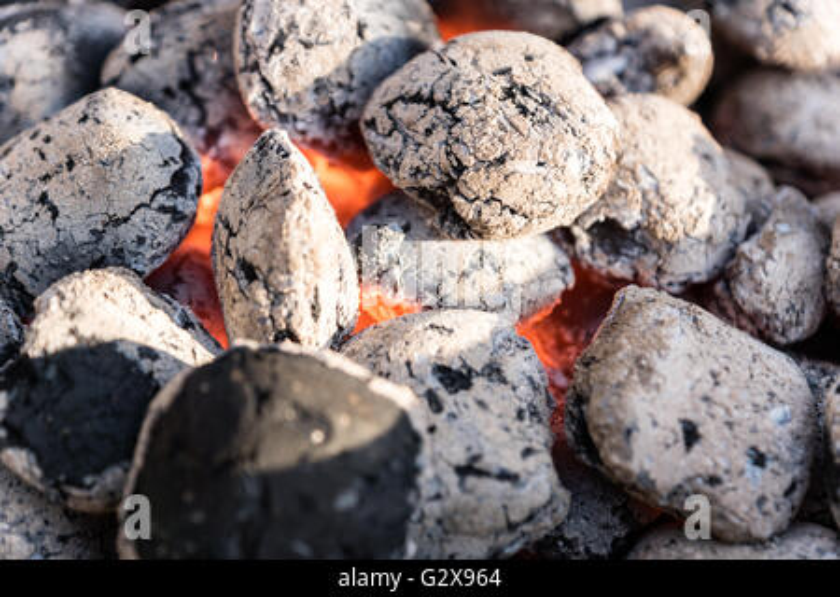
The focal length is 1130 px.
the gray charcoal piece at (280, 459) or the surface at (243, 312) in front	the gray charcoal piece at (280, 459)
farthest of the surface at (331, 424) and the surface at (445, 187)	the surface at (445, 187)
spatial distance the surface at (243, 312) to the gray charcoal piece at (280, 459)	5.6 centimetres
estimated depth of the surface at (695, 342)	24.4 centimetres
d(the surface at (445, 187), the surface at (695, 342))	6.8 centimetres
